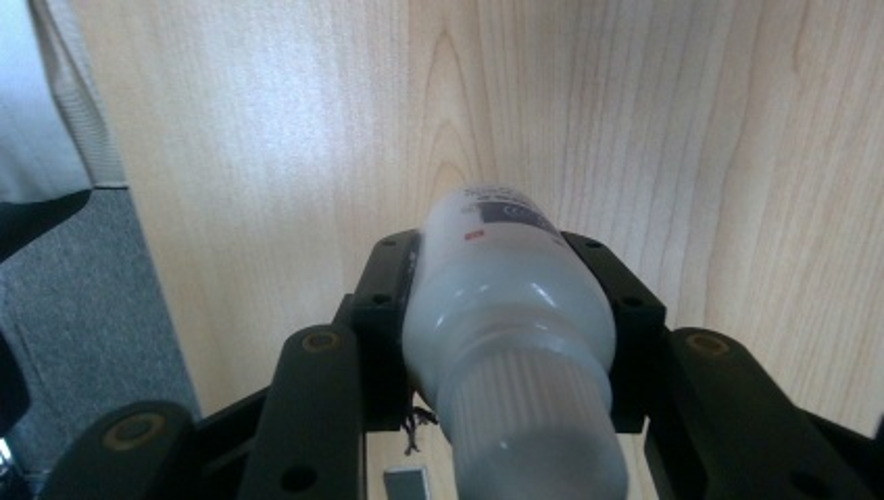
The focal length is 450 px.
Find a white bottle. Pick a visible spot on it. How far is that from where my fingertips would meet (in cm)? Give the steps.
Where the fingertips would meet: pixel (476, 284), depth ≈ 11.2 cm
White bottle: pixel (507, 330), depth ≈ 6.5 cm
Forward = object depth − fingertip depth = 6.5 − 11.2 = -4.7 cm
Right of the fingertips ≈ 0.1 cm
Down from the fingertips ≈ 0.3 cm
Straight-line distance = √(forward² + right² + down²) = √((-4.7)² + 0.1² + 0.3²) = 4.7 cm
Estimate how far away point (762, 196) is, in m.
0.181
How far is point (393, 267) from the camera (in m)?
0.091
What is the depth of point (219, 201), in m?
0.178
